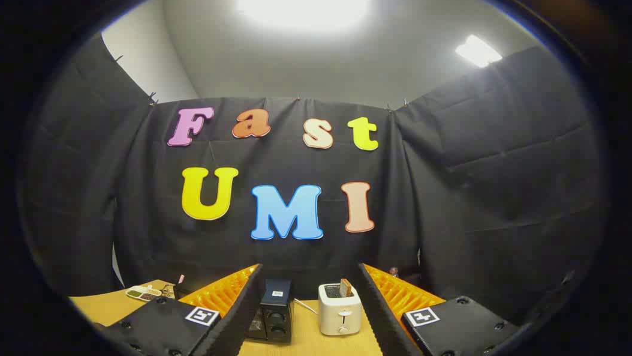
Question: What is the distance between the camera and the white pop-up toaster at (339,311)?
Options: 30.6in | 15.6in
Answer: 15.6in

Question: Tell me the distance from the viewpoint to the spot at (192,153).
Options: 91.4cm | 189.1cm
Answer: 91.4cm

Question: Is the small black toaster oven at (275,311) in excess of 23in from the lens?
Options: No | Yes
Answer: No

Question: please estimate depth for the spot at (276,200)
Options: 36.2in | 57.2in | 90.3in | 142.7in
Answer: 36.2in

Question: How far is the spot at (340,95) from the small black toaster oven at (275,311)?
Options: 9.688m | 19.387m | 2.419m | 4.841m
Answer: 2.419m

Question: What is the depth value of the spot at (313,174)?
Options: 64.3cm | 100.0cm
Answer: 100.0cm

